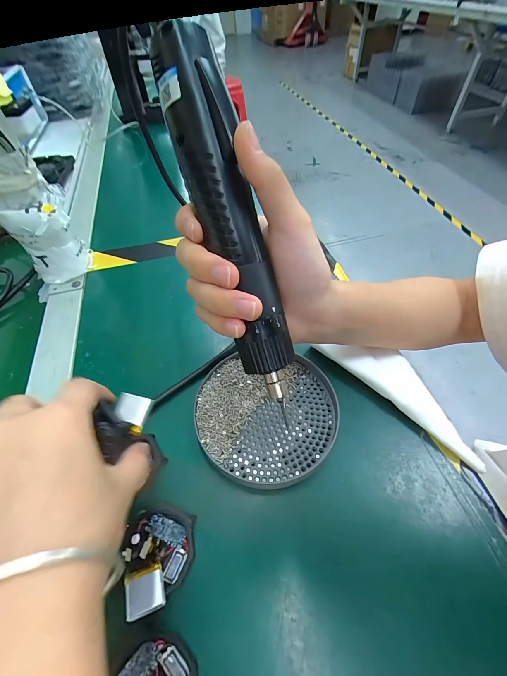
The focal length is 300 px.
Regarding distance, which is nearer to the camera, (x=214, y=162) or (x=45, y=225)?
(x=214, y=162)

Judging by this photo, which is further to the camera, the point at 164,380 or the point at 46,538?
the point at 164,380

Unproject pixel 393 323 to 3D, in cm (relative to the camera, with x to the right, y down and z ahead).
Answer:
(12.0, -1.3, 25.5)

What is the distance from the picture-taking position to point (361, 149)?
7.294 feet

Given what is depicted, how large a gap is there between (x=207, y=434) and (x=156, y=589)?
95 millimetres

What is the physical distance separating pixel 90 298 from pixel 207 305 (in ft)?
0.81

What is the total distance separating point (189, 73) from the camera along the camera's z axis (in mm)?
162

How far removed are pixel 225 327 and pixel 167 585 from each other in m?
0.16

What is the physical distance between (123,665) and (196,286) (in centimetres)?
20.8

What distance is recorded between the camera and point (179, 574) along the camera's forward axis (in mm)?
187

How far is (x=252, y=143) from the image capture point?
0.15 meters

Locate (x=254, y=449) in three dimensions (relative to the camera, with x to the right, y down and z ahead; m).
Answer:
(0.001, 0.086, 0.230)

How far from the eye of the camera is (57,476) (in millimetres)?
119

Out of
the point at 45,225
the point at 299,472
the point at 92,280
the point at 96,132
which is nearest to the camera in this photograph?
the point at 299,472

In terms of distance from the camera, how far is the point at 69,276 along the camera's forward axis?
0.36 m

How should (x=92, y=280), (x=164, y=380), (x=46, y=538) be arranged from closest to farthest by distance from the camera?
1. (x=46, y=538)
2. (x=164, y=380)
3. (x=92, y=280)

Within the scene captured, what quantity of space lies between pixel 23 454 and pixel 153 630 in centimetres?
13.5

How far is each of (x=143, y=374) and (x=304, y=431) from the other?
15.7cm

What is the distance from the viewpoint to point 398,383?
25.6 centimetres

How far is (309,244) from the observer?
17.1 centimetres

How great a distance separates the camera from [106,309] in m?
0.33

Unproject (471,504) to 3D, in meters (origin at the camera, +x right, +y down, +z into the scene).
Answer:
(0.155, 0.118, 0.212)

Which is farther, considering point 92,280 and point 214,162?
point 92,280
